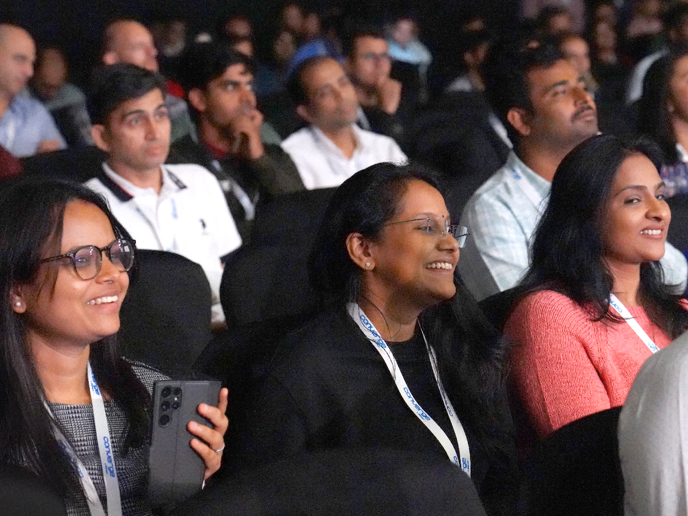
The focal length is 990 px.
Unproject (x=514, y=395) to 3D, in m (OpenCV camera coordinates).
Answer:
(0.36, 0.29, 2.12)

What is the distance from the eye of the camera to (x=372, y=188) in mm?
2126

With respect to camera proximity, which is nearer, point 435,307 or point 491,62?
point 435,307

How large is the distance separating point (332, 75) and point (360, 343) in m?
2.69

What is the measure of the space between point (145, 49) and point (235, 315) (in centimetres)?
271

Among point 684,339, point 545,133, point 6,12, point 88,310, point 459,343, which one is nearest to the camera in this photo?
point 684,339

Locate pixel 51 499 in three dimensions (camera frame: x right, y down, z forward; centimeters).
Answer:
(-34, 28, 113)

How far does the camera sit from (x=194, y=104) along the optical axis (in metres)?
4.26

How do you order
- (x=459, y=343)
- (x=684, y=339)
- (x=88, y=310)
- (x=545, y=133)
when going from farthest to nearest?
(x=545, y=133)
(x=459, y=343)
(x=88, y=310)
(x=684, y=339)

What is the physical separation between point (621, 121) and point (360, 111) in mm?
1325

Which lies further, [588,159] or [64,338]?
[588,159]

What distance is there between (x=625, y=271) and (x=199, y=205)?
1.69 metres

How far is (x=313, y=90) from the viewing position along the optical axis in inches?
175

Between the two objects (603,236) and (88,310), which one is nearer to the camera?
(88,310)

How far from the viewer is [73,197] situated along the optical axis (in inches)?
70.3

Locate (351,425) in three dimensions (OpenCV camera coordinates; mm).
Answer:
(14, 320, 1889)

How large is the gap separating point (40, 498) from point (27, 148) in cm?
402

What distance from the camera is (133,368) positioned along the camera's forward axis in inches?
76.4

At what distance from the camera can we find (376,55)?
5.68 metres

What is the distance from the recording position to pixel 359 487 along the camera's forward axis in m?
1.15

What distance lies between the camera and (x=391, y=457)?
1.17 meters

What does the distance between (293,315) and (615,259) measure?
0.73 meters

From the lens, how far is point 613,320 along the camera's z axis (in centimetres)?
210
